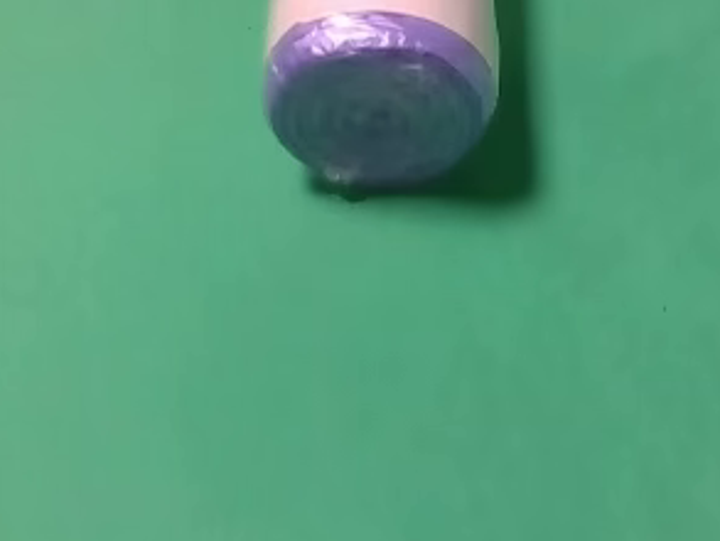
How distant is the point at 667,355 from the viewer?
1.285 feet

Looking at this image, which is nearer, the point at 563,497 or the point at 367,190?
the point at 563,497

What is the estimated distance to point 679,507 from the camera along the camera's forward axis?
36.6 cm

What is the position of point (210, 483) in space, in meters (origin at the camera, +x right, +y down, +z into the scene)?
(-0.037, 0.053, 0.375)

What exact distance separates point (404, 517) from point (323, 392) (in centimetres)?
4.2

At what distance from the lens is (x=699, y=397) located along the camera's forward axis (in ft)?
1.260

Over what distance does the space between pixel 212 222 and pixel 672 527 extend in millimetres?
153

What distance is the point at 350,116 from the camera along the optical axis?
15.76 inches

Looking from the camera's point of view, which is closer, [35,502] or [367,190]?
[35,502]

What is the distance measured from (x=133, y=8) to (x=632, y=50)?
0.508 ft

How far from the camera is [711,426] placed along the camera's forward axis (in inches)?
14.90

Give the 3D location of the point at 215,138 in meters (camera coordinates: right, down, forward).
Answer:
(-0.042, -0.038, 0.440)

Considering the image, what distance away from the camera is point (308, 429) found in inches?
15.05

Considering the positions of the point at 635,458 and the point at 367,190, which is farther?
the point at 367,190

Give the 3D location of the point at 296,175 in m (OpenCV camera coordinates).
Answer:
(-0.018, -0.027, 0.431)

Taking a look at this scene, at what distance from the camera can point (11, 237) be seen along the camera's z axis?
422 millimetres

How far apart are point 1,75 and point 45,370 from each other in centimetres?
10.6

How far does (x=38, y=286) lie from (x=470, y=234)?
0.390 ft

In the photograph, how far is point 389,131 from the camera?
40.5cm

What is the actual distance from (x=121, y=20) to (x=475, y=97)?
131mm

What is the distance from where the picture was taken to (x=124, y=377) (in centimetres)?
39.4
